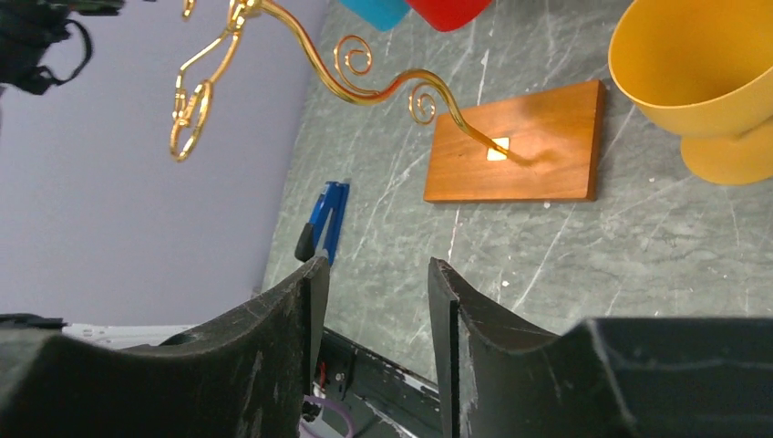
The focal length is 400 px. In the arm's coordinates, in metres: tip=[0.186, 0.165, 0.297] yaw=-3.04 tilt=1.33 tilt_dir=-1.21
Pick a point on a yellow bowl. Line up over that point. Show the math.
Yellow bowl: pixel (691, 46)
Spot straight below the gripper: (631, 317)
Error right in the picture ≈ 0.098 m
Error up in the picture ≈ 0.152 m
Picture right, in the arm's axes = (cos(yaw), sin(yaw)) = (cos(-3.04), sin(-3.04)) = (-0.995, -0.101)
Picture up, in the arm's axes = (-sin(yaw), cos(yaw)) = (0.101, -0.995)
Move = error right * picture right + error up * picture up = 0.098 * (-0.995, -0.101) + 0.152 * (0.101, -0.995) = (-0.082, -0.161) m
Target = tip + move = (0.186, 0.165) + (-0.082, -0.161) = (0.104, 0.004) m
Distance to move = sqrt((-0.082)^2 + (-0.161)^2) = 0.181 m
Lined up to begin with (within 0.02 m)? 0.181 >= 0.02, so no
